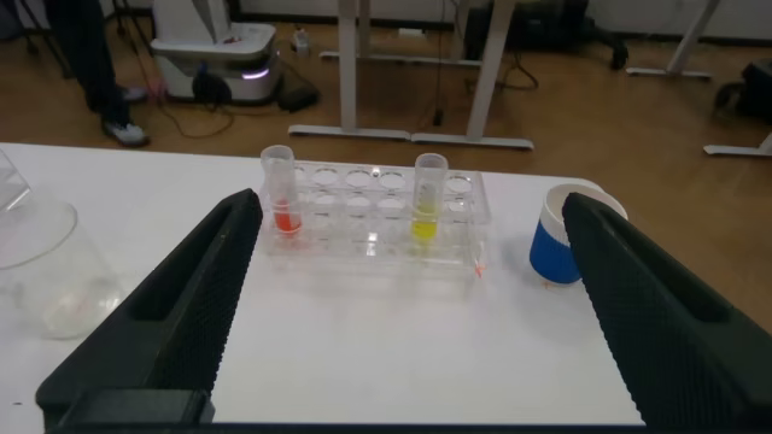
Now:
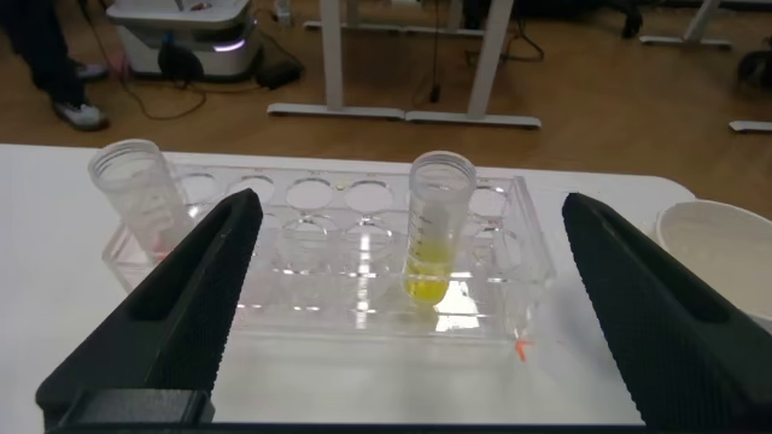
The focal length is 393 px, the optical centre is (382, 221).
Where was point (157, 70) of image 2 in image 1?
[191, 94]
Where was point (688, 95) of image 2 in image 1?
[668, 122]
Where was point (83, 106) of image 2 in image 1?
[129, 125]
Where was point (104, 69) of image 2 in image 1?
[144, 93]
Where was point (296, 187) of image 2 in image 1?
[349, 174]
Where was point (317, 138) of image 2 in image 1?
[333, 155]
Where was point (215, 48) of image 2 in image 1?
[243, 76]
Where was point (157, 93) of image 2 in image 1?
[190, 114]
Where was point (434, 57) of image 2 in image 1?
[438, 85]
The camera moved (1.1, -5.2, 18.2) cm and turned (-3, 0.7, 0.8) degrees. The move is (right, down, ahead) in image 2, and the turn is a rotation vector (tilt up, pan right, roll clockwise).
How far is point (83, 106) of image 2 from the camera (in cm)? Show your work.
Match in image 1: (129, 125)
Lens distortion: small
With the camera's turn undone = (129, 125) rotated by (3, -0.7, -0.8) degrees = (117, 106)
Shift in x = 117 − 83 = 34 px
Pixels from centre = 117 − 382 = -265 px
Depth = (focal length × move right − pixels from centre × move ahead) / shift = (393 × 1.1 − (-265) × 18.2) / 34 = (432.3 − (-4823)) / 34 = 5255.3 / 34 = 154.6 cm
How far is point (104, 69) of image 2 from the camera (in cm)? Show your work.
Match in image 1: (144, 93)
Lens distortion: small
With the camera's turn undone = (144, 93) rotated by (3, -0.7, -0.8) degrees = (131, 72)
Shift in x = 131 − 104 = 27 px
Pixels from centre = 131 − 382 = -251 px
Depth = (focal length × move right − pixels from centre × move ahead) / shift = (393 × 1.1 − (-251) × 18.2) / 27 = (432.3 − (-4568.2)) / 27 = 5000.5 / 27 = 185.2 cm
